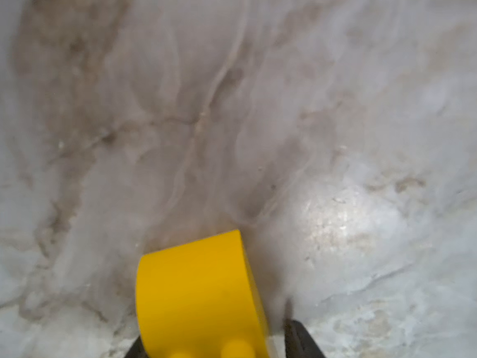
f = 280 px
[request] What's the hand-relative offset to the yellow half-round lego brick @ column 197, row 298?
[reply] Left: 7 millimeters, up: 28 millimeters and back: 10 millimeters.
